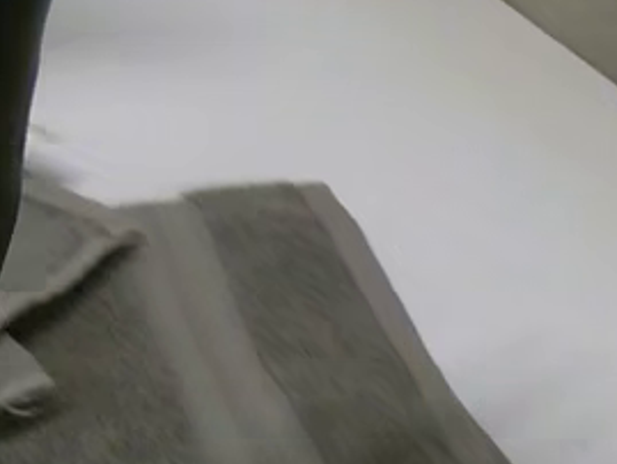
From the viewpoint of this photo, the spot at (597, 458) is 14.0 inches away.
Relative to the camera, the spot at (349, 258) sits at a depth of 15.1 inches.
The photo places the spot at (161, 200) at a depth of 14.7 inches.
